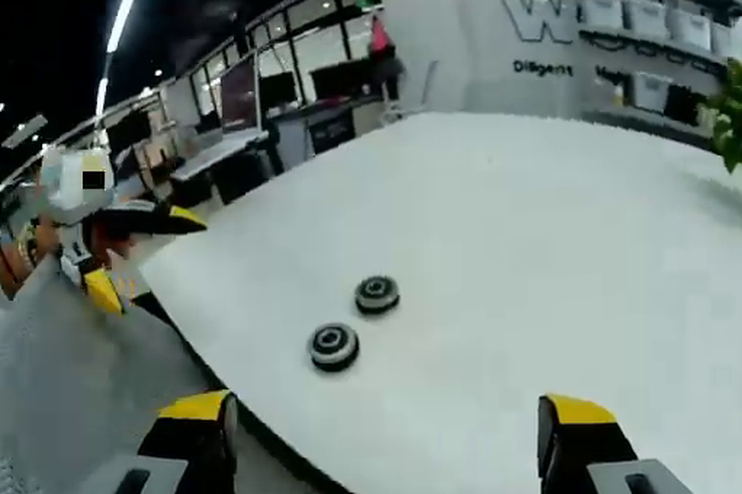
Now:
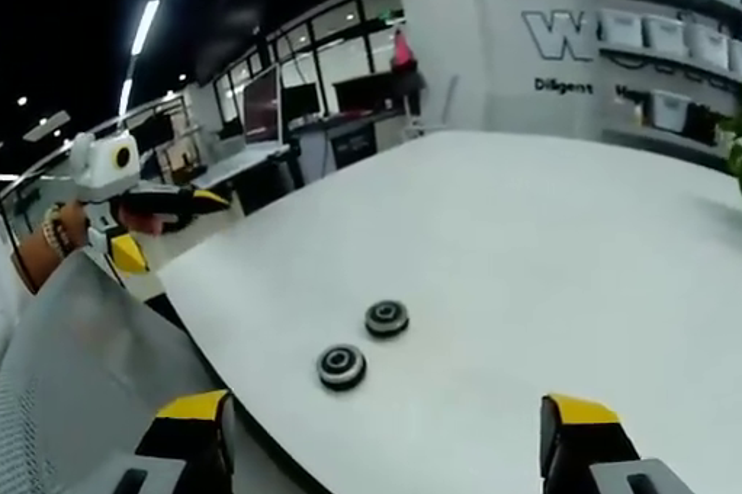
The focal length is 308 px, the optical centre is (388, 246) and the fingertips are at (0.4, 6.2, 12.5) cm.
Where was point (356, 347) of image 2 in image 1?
[348, 326]
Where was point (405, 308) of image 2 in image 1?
[395, 284]
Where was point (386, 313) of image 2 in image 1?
[376, 288]
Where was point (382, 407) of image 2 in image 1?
[376, 387]
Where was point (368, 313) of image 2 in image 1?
[357, 289]
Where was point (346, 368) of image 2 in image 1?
[338, 347]
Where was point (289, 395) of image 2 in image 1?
[281, 379]
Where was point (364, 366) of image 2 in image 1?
[357, 345]
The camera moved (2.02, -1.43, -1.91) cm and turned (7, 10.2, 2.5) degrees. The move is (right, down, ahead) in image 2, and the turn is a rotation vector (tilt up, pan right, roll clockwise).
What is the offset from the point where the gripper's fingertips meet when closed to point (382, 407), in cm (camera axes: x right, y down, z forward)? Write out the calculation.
Match in image 1: (376, 387)
Lens distortion: too large to triangulate
Estimated depth ≈ 22.3 cm
Right of the camera ≈ -0.5 cm
Down from the camera ≈ 12.9 cm
From the fingertips = (right, down, depth) − fingertips = (-0.5, 12.9, 22.3) − (0.4, 6.2, 12.5) = (-0.9, 6.7, 9.8) cm
Between the fingers? no
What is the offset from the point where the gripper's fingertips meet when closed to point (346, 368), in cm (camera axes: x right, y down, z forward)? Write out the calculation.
Match in image 1: (338, 347)
Lens distortion: too large to triangulate
Estimated depth ≈ 24.2 cm
Right of the camera ≈ -3.5 cm
Down from the camera ≈ 10.2 cm
From the fingertips = (right, down, depth) − fingertips = (-3.5, 10.2, 24.2) − (0.4, 6.2, 12.5) = (-3.9, 4.0, 11.7) cm
Between the fingers? no
